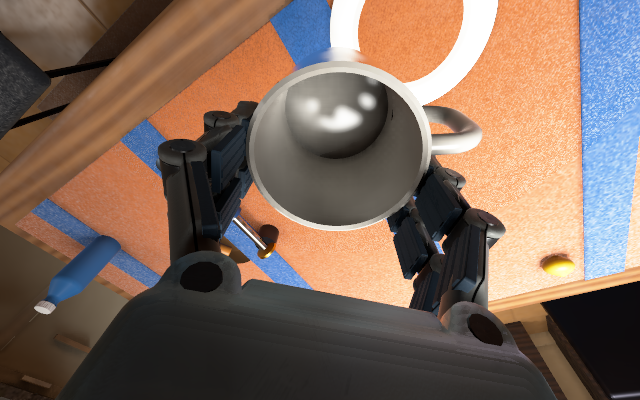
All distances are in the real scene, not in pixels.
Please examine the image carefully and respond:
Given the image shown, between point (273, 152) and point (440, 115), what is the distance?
0.362 feet

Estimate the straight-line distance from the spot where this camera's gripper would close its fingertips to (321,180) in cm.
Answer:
4.0

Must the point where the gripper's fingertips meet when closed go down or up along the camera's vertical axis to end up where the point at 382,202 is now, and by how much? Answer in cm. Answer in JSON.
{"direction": "down", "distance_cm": 1.8}

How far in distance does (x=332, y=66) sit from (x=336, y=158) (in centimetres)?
11.8

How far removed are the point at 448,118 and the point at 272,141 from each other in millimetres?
111

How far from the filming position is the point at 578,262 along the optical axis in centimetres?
76.8

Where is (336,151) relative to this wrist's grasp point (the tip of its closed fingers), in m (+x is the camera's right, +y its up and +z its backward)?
(0.008, 0.024, -0.065)

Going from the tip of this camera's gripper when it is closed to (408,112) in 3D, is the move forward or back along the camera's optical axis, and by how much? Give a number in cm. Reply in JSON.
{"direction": "back", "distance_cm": 2.1}

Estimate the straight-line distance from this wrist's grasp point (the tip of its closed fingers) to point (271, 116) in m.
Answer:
0.047

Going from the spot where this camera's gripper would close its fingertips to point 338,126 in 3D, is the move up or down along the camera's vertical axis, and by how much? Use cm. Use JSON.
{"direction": "up", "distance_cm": 4.1}

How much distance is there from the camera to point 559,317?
123.0 centimetres

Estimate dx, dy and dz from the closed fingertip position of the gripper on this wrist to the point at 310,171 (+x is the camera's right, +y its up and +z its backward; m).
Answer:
(-0.013, 0.005, -0.044)

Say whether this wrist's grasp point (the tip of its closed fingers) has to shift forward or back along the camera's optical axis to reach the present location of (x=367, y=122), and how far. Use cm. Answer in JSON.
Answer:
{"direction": "forward", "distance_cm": 4.9}

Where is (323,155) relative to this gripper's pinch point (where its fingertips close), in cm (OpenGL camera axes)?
(-0.3, 2.1, -6.8)

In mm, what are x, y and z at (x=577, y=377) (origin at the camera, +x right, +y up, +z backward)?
(2146, -1479, -2116)

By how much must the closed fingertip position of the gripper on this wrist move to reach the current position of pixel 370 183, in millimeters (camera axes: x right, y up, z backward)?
(28, -5, -23)

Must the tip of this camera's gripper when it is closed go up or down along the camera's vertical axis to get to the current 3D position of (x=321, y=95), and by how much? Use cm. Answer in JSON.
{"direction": "up", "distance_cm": 6.1}

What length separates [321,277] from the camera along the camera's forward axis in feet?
2.866

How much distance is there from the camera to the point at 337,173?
0.197 meters

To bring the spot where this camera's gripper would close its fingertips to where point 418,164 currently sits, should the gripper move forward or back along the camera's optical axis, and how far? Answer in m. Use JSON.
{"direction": "back", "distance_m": 0.021}
